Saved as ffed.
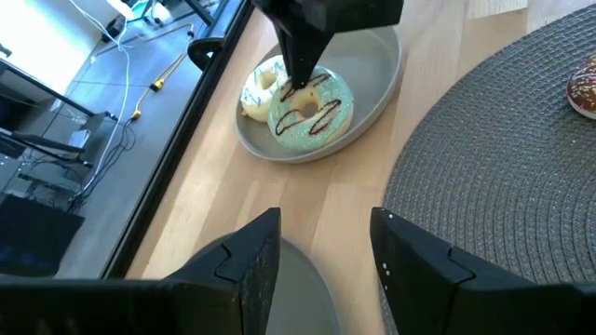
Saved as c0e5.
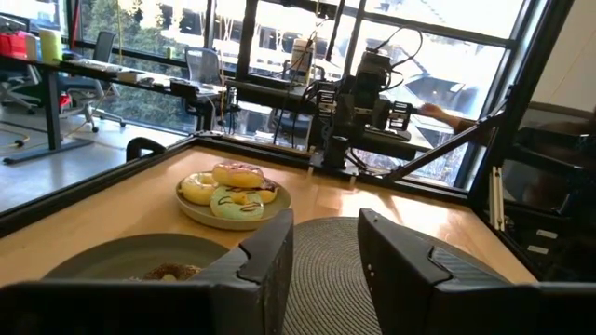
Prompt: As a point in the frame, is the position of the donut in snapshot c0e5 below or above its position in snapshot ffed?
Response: below

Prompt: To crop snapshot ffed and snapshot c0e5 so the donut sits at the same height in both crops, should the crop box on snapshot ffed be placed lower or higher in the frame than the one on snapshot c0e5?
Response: higher

